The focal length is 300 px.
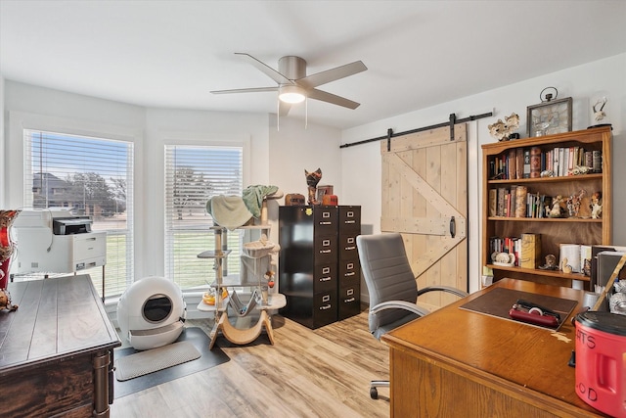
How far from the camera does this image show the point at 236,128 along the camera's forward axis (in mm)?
3725

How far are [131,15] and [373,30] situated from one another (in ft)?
4.88

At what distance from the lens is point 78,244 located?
8.55 feet

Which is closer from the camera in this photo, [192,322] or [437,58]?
[437,58]

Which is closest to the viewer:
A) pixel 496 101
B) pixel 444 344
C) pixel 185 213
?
pixel 444 344

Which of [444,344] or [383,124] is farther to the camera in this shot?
[383,124]

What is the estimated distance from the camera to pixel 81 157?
10.3ft

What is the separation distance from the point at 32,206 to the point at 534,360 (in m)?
3.87

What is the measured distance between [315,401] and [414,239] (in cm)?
222

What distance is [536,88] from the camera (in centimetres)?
273

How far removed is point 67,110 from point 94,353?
9.99 feet

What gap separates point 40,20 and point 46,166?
5.22 feet

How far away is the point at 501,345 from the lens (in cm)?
114

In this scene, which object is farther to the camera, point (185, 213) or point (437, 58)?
point (185, 213)

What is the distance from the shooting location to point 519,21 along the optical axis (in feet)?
6.18

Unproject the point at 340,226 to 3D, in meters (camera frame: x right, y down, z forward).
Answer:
(0.33, 0.21, 3.53)

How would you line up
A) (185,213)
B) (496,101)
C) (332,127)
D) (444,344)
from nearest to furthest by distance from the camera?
1. (444,344)
2. (496,101)
3. (185,213)
4. (332,127)

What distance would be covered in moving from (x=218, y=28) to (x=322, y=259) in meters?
2.34

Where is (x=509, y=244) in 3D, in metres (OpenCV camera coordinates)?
(1.80, 0.32, 2.78)

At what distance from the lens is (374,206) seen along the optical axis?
4164 millimetres

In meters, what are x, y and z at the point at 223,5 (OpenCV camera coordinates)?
(-0.51, -1.16, 1.72)

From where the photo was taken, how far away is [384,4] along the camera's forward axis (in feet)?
5.63

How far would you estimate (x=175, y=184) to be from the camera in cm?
359
